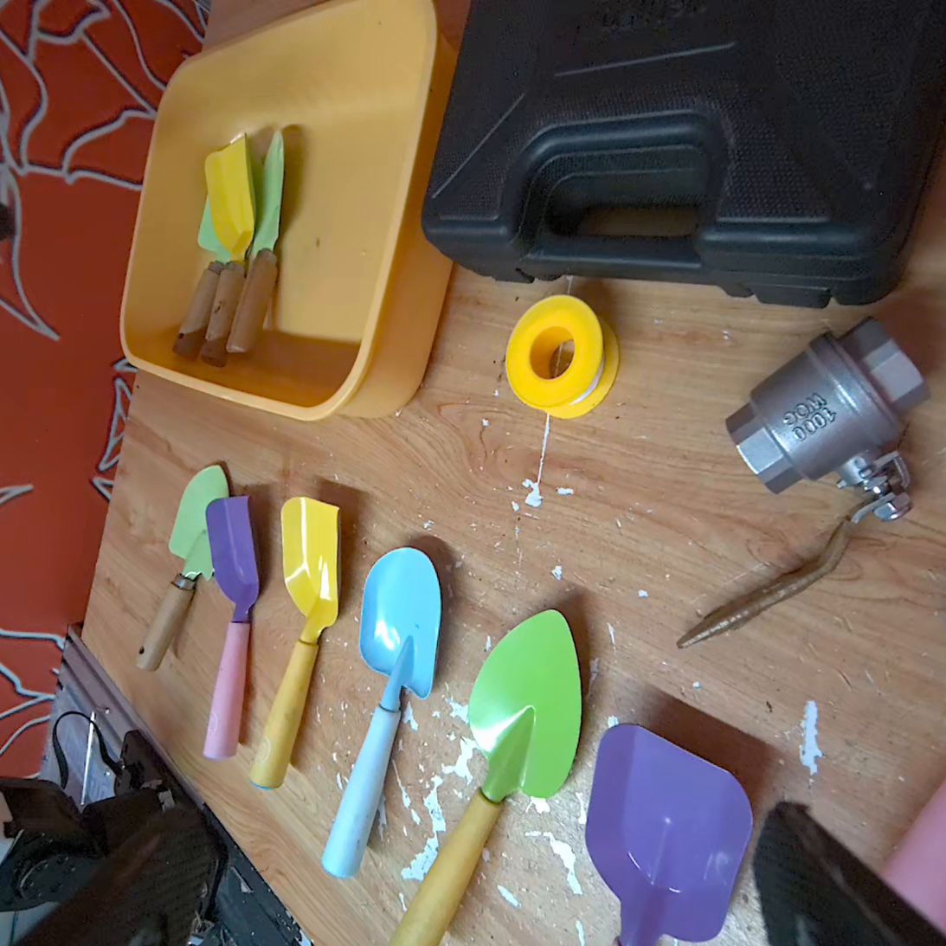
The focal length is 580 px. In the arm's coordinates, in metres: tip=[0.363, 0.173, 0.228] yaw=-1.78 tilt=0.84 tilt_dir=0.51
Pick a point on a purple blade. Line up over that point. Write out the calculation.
Purple blade: pixel (668, 816)
Where the gripper would land: (762, 680)
Gap right in the image ≈ -0.042 m
Gap up in the image ≈ -0.061 m
Image right, in the arm's axes = (cos(yaw), sin(yaw)) = (cos(-1.78), sin(-1.78)) = (-0.208, -0.978)
Image up, in the arm's axes = (-sin(yaw), cos(yaw)) = (0.978, -0.208)
Move = gap right × image right + gap up × image up = -0.042 × (-0.208, -0.978) + (-0.061) × (0.978, -0.208) = (-0.051, 0.054) m
Target = tip + move = (0.363, 0.173) + (-0.051, 0.054) = (0.312, 0.227) m
Length of the move = √((-0.051)² + 0.054²) = 0.074 m
Lined up already (within 0.02 m)? 0.074 ≥ 0.02, so no
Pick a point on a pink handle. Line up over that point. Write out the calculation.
Pink handle: pixel (945, 852)
Where the gripper would land: (762, 680)
Gap right in the image ≈ 0.062 m
Gap up in the image ≈ -0.046 m
Image right, in the arm's axes = (cos(yaw), sin(yaw)) = (cos(-1.78), sin(-1.78)) = (-0.208, -0.978)
Image up, in the arm's axes = (-sin(yaw), cos(yaw)) = (0.978, -0.208)
Move = gap right × image right + gap up × image up = 0.062 × (-0.208, -0.978) + (-0.046) × (0.978, -0.208) = (-0.058, -0.051) m
Target = tip + move = (0.363, 0.173) + (-0.058, -0.051) = (0.305, 0.122) m
Length of the move = √((-0.058)² + (-0.051)²) = 0.077 m
Lined up already (within 0.02 m)? 0.077 ≥ 0.02, so no
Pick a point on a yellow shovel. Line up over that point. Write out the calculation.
Yellow shovel: pixel (305, 517)
Where the gripper would land: (762, 680)
Gap right in the image ≈ -0.308 m
Gap up in the image ≈ 0.087 m
Image right, in the arm's axes = (cos(yaw), sin(yaw)) = (cos(-1.78), sin(-1.78)) = (-0.208, -0.978)
Image up, in the arm's axes = (-sin(yaw), cos(yaw)) = (0.978, -0.208)
Move = gap right × image right + gap up × image up = -0.308 × (-0.208, -0.978) + 0.087 × (0.978, -0.208) = (0.149, 0.283) m
Target = tip + move = (0.363, 0.173) + (0.149, 0.283) = (0.512, 0.456) m
Length of the move = √(0.149² + 0.283²) = 0.320 m
Lined up already (within 0.02 m)? 0.320 ≥ 0.02, so no
